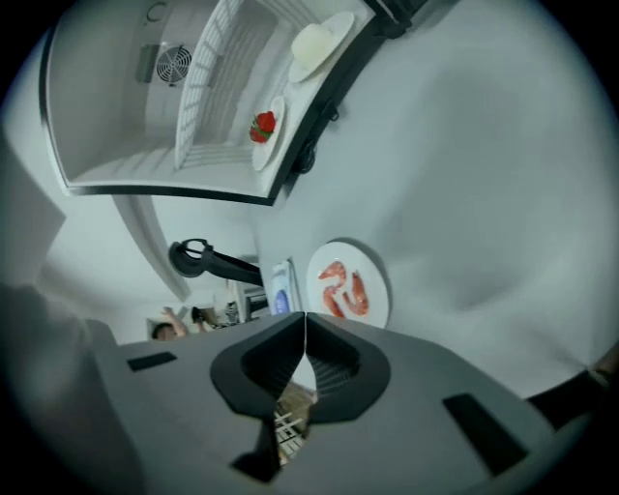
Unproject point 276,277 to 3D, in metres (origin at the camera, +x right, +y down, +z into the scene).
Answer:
(-0.082, 0.085, 0.361)

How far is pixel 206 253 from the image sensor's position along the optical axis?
20.98 inches

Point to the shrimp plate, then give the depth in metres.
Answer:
[347,285], 0.199 metres

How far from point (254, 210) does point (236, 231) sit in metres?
0.708

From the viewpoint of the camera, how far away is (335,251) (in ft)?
0.690

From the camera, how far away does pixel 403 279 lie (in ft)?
0.460

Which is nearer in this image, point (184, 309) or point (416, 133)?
point (416, 133)

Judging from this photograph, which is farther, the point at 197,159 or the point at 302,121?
the point at 197,159

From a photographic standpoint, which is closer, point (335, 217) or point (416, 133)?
point (416, 133)

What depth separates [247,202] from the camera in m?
0.284

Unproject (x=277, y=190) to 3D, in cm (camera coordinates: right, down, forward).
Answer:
(-6.5, -11.1, 28.9)

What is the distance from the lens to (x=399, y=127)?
4.92 inches

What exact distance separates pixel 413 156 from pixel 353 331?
17.1cm

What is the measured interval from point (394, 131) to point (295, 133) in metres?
0.149

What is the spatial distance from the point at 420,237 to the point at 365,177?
100 millimetres

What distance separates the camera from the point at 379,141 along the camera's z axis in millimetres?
149

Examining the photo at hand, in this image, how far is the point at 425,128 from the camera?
0.338 ft

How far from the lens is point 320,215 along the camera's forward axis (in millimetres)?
249
